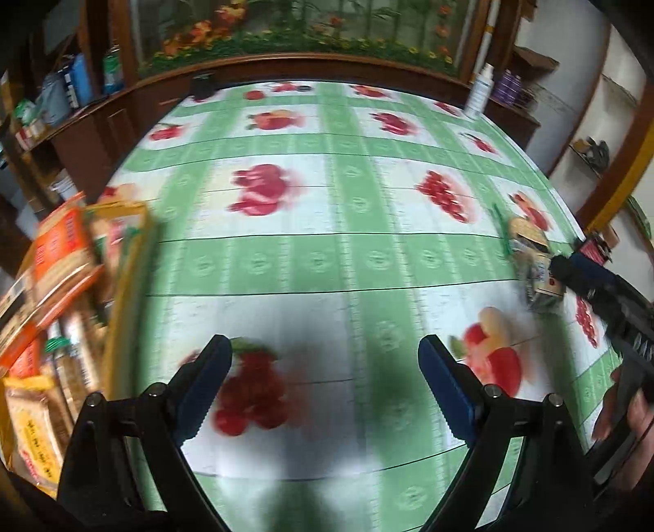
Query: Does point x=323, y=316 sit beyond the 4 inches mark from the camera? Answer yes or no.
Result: Yes
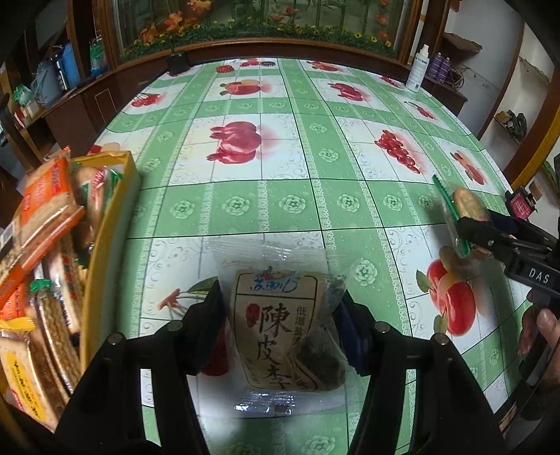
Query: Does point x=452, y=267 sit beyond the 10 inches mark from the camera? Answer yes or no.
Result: No
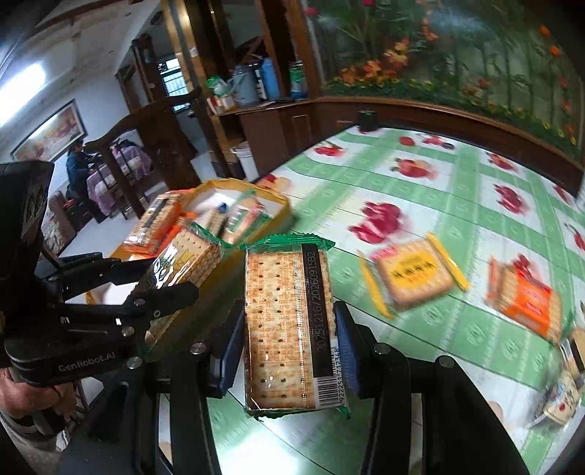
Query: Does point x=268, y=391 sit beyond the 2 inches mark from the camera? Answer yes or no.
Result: Yes
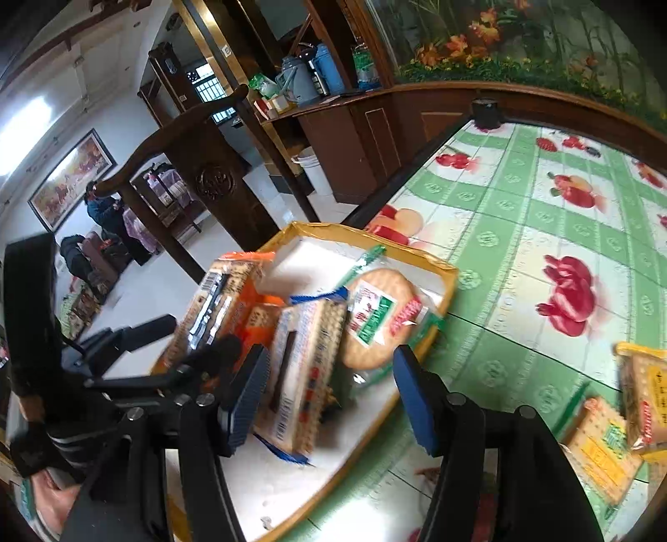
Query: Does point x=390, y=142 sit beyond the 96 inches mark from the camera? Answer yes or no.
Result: No
